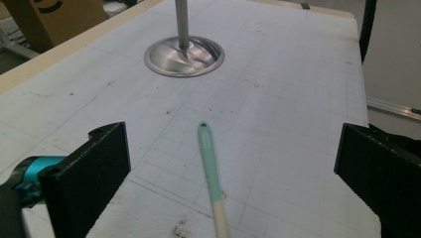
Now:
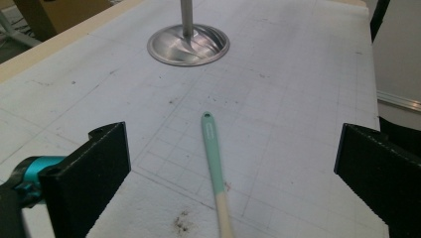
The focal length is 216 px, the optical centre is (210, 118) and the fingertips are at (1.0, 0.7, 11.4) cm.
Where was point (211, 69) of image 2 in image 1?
[207, 80]
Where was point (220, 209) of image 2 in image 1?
[217, 217]
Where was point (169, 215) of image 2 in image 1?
[167, 224]
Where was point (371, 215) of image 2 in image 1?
[364, 220]
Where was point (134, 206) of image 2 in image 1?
[132, 216]
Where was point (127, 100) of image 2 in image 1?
[125, 111]
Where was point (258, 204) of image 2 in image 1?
[255, 212]
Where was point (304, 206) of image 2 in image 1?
[299, 213]
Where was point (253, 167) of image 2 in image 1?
[249, 175]
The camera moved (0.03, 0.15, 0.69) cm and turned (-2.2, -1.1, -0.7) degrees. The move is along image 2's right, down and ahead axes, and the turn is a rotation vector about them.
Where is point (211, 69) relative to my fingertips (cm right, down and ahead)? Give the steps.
In image 1: (207, 80)
Lens distortion: small
Without the rotation = (207, 80) rotated by (2.2, 1.1, 0.7) degrees = (212, 71)
Shift in y = 71 - 69 = 2 px, too small to triangulate
Estimated depth ≈ 34.1 cm
Right of the camera = (x - centre x) · depth / focal length = (211 - 210) · 34.1 / 216 = 0.2 cm
Down from the camera = (y - centre y) · depth / focal length = (69 - 118) · 34.1 / 216 = -7.7 cm
Offset = (right, down, depth) - fingertips = (0.2, -7.7, 34.1) - (1.0, 0.7, 11.4) = (-0.8, -8.4, 22.7) cm
If I closed now, would that point be between the fingertips? no
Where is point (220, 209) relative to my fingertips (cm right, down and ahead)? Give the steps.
In image 1: (217, 217)
Lens distortion: small
Without the rotation = (217, 217) rotated by (2.2, 1.1, 0.7) degrees = (220, 207)
Shift in y = 207 - 209 = -2 px, too small to triangulate
Estimated depth ≈ 19.7 cm
Right of the camera = (x - centre x) · depth / focal length = (220 - 210) · 19.7 / 216 = 0.9 cm
Down from the camera = (y - centre y) · depth / focal length = (209 - 118) · 19.7 / 216 = 8.3 cm
Offset = (right, down, depth) - fingertips = (0.9, 8.3, 19.7) - (1.0, 0.7, 11.4) = (-0.1, 7.6, 8.3) cm
If I closed now, would that point be between the fingertips? no
